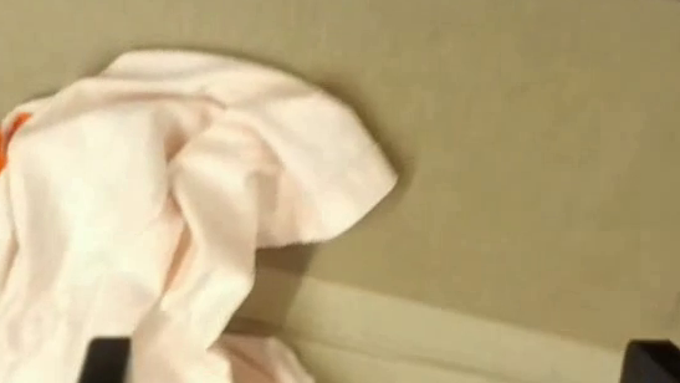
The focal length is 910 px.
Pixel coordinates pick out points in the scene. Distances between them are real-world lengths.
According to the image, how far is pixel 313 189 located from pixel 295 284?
0.220 ft

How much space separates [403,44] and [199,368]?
16.6cm

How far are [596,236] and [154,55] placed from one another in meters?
0.202

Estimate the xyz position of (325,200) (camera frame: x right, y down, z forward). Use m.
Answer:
(-0.007, 0.004, 0.389)

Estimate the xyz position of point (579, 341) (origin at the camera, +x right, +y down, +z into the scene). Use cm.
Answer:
(10.5, 6.7, 42.2)

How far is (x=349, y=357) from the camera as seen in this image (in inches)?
17.75

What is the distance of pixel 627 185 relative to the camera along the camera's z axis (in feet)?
1.276

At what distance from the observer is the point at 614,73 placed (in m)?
0.372

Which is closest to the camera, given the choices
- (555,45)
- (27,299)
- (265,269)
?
(555,45)

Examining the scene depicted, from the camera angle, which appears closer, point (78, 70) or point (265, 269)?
point (78, 70)

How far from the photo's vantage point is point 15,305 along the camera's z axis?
400mm

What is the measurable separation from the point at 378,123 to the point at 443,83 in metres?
0.032

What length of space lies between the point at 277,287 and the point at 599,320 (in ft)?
0.473

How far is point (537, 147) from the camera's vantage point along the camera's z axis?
38.9 cm

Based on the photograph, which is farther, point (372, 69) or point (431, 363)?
point (431, 363)

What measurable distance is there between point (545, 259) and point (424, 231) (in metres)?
0.052

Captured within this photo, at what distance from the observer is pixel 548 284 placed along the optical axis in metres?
0.413

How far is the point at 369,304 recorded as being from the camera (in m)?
0.435

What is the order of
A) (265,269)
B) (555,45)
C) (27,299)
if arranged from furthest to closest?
(265,269), (27,299), (555,45)

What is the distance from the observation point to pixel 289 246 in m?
0.428

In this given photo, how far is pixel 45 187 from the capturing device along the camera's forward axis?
0.386m

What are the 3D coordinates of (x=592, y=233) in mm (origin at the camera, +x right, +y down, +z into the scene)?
(103, 18, 400)
